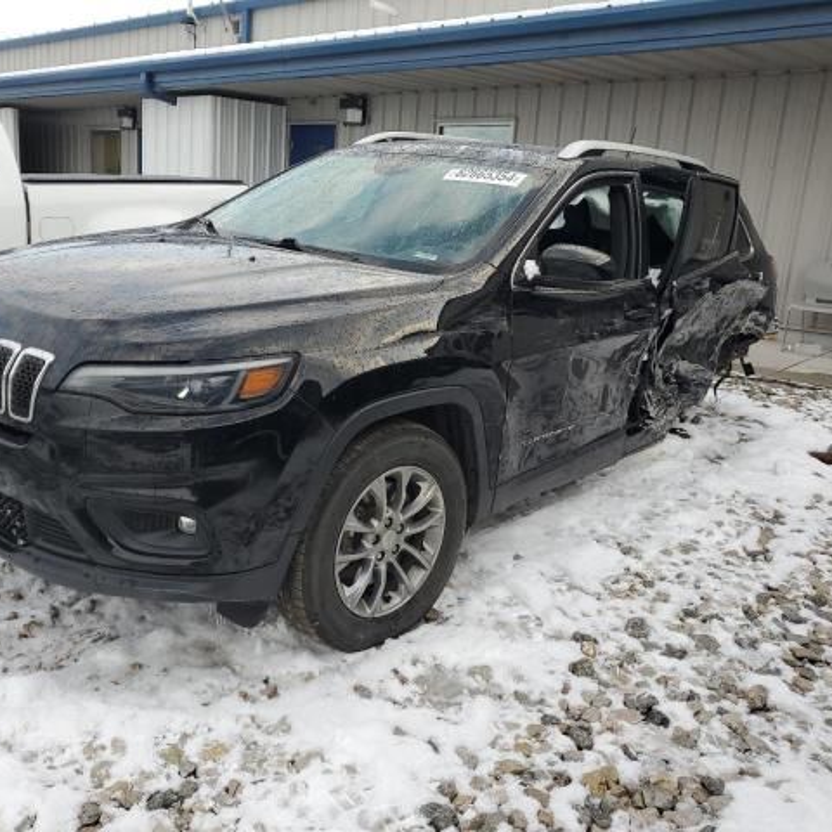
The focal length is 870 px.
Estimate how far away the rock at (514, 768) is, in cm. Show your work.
Edges: (497, 765), (528, 768)
True span ≈ 9.4 cm
Span in pixels = √((528 − 497)² + (768 − 765)²) = 31 px
Distance from the camera = focal length × true span / span in pixels = 870 × 9.4 / 31 = 263.8 cm
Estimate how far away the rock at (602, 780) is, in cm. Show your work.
Edges: (582, 780), (619, 780)
True span ≈ 10.9 cm
Span in pixels = 619 − 582 = 37 px
Distance from the camera = focal length × true span / span in pixels = 870 × 10.9 / 37 = 256.3 cm
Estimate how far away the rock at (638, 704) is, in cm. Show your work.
Edges: (624, 695), (654, 707)
True span ≈ 10.8 cm
Span in pixels = √((654 − 624)² + (707 − 695)²) = 32 px
Distance from the camera = focal length × true span / span in pixels = 870 × 10.8 / 32 = 293.6 cm
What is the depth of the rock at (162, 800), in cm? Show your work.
Edges: (145, 803), (183, 797)
True span ≈ 10.2 cm
Span in pixels = √((183 − 145)² + (803 − 797)²) = 38 px
Distance from the camera = focal length × true span / span in pixels = 870 × 10.2 / 38 = 233.5 cm
